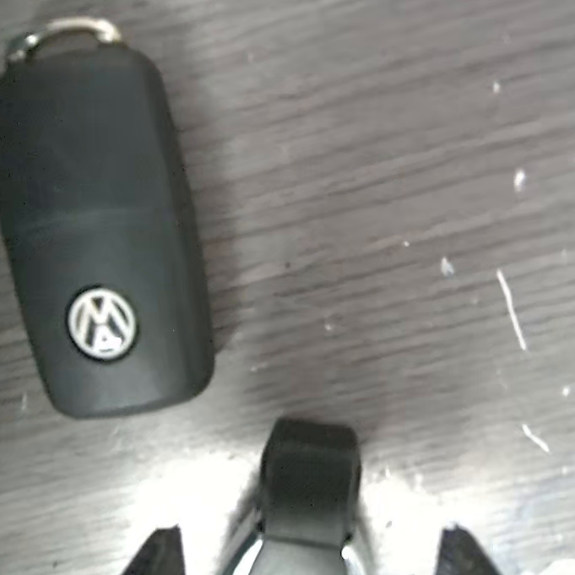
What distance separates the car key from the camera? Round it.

10 cm

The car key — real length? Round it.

7 cm

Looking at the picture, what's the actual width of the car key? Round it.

3 cm

